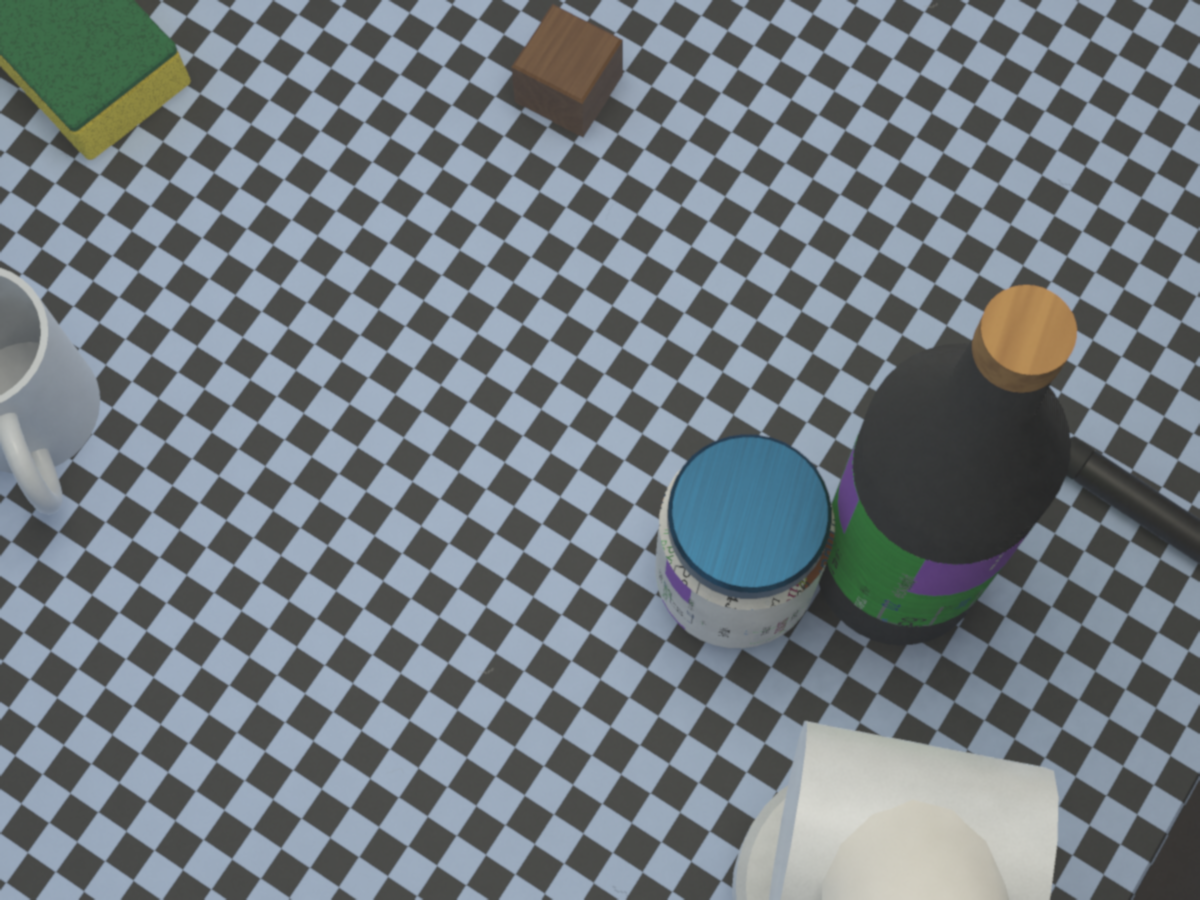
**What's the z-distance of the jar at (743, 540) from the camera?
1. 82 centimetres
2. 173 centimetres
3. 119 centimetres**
1

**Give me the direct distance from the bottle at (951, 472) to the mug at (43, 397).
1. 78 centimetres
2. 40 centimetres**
2

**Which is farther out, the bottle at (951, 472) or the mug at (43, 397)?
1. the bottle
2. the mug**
2

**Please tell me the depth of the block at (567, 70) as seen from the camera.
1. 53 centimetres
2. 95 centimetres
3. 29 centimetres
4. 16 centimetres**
2

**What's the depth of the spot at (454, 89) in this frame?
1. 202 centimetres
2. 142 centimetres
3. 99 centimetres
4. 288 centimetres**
3

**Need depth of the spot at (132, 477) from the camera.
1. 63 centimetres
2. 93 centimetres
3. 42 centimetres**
2

